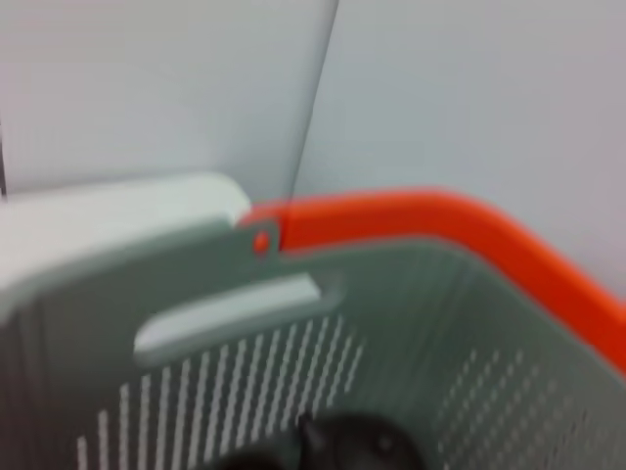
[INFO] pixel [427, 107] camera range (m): 0.53
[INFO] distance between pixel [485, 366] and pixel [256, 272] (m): 0.15
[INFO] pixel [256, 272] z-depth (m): 0.28
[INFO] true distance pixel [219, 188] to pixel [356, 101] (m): 0.17
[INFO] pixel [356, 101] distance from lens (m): 0.60
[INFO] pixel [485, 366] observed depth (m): 0.33
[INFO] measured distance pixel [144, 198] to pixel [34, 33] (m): 0.17
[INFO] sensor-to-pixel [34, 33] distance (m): 0.47
